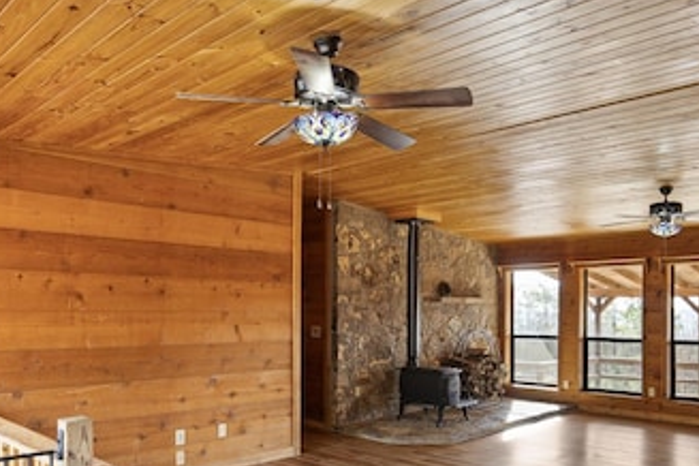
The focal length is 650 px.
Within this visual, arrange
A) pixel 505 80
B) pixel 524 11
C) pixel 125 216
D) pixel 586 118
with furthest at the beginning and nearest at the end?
pixel 125 216 > pixel 586 118 > pixel 505 80 > pixel 524 11

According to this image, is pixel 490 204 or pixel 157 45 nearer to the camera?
pixel 157 45

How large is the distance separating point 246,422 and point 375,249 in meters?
3.03

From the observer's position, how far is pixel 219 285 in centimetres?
563

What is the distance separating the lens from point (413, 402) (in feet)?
25.4

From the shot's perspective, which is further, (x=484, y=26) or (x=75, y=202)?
(x=75, y=202)

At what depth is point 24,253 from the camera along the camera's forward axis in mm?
4620

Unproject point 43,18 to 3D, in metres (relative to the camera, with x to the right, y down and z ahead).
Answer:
(-1.21, -0.84, 2.69)

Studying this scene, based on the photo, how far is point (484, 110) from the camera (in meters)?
4.04

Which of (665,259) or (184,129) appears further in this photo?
(665,259)

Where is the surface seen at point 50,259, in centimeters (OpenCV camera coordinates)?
(-216, 21, 472)

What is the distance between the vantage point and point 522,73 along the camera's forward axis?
3.42 m

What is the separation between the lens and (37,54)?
3077 mm

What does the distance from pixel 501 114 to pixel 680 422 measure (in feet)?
19.9

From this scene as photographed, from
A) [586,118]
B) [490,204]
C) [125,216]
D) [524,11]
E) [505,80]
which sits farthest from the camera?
[490,204]

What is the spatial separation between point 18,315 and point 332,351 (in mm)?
3716

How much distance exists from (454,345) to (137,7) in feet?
24.4

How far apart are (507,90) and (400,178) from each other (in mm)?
2598

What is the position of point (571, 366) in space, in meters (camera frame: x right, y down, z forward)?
(3.22, 1.95, 9.32)

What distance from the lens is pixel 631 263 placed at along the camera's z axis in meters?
8.92

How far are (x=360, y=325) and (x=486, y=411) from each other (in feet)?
7.33

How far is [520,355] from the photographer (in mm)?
10203

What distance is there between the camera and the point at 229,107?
3946mm
